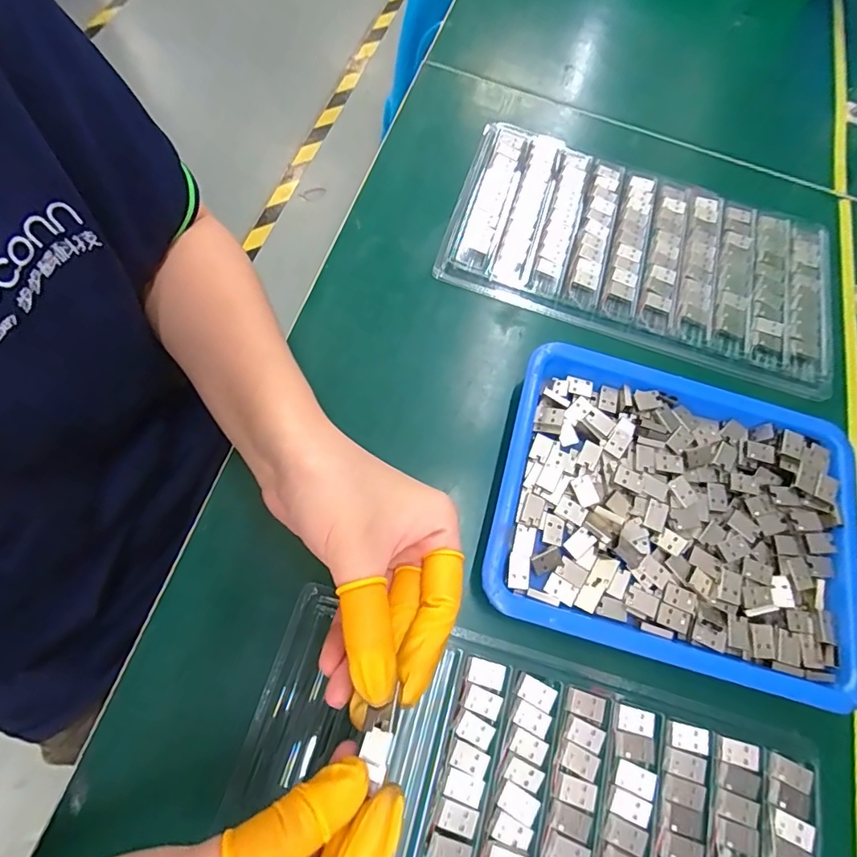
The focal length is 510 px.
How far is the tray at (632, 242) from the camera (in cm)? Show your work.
Edges: (458, 197), (830, 320)
Real span ≈ 29.7 cm
Span in pixels = √((830 − 458)² + (320 − 197)²) = 392 px
Distance = focal length × real span / span in pixels = 510 × 29.7 / 392 = 38.6 cm
